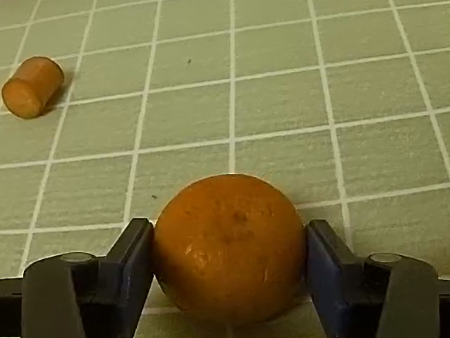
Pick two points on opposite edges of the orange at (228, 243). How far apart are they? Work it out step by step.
Real span: about 3.6 cm
Edges: (228, 175), (228, 325)
Apparent span = 325 - 175 = 150 px
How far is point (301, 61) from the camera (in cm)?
24.1
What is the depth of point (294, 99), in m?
0.226
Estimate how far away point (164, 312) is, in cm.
16.8
